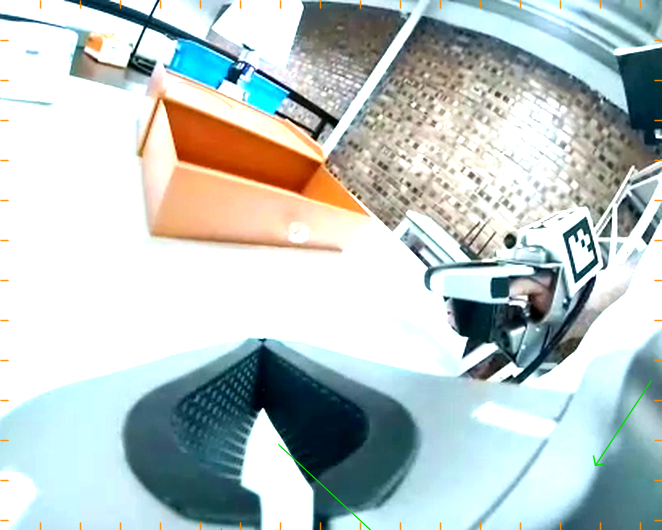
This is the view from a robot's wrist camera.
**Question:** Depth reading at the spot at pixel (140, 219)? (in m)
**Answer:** 0.134m.

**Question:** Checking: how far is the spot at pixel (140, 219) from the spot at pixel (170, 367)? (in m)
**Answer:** 0.122m.

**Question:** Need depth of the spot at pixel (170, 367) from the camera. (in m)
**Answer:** 0.070m.

